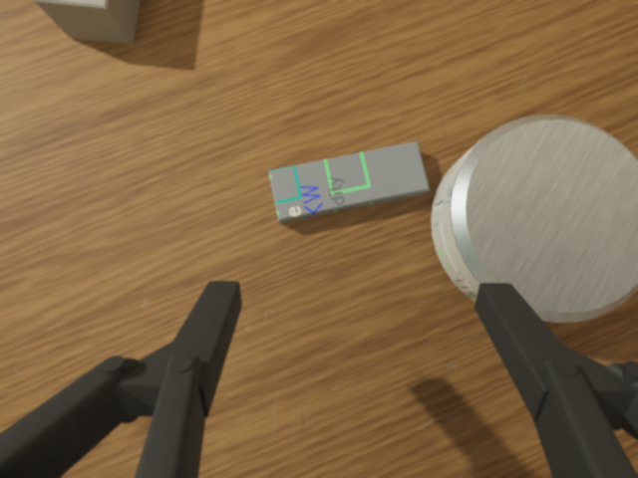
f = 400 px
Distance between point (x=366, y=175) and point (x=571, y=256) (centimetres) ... 8.8
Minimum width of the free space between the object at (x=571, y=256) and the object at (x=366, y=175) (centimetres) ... 0.4
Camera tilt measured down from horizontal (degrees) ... 83
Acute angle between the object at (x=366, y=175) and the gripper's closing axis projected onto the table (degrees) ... 13
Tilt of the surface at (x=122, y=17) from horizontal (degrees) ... 90
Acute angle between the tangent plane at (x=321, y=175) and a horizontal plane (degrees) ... 0
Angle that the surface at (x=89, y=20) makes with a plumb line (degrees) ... 0
